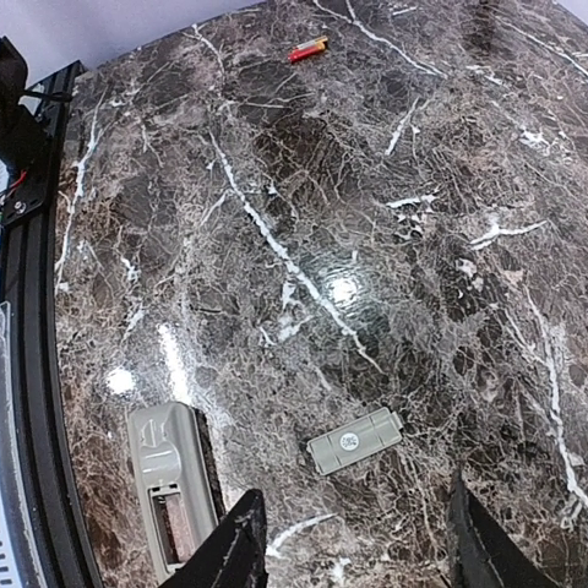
1. Depth estimate for the remote control at pixel (170, 484), please. (in inches)
8.8
2. Which way, and how far, should the hand shift sideways to be centered on the remote control at pixel (170, 484) in inches?
left by 4.5
